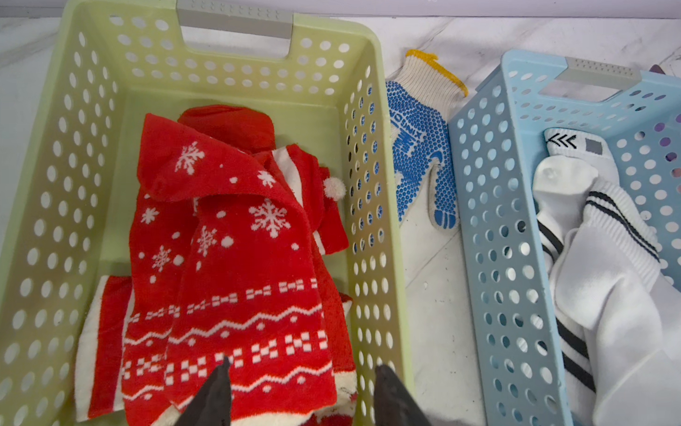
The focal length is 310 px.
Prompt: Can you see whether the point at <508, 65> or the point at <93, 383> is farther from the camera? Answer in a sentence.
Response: That's the point at <508, 65>.

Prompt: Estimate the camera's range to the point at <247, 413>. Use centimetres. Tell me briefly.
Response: About 14.7 centimeters.

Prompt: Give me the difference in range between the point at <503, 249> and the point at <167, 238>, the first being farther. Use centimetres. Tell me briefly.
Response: About 6.6 centimeters.

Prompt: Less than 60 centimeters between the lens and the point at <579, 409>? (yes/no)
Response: Yes

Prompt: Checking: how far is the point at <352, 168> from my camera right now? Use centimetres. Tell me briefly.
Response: 26.4 centimeters.

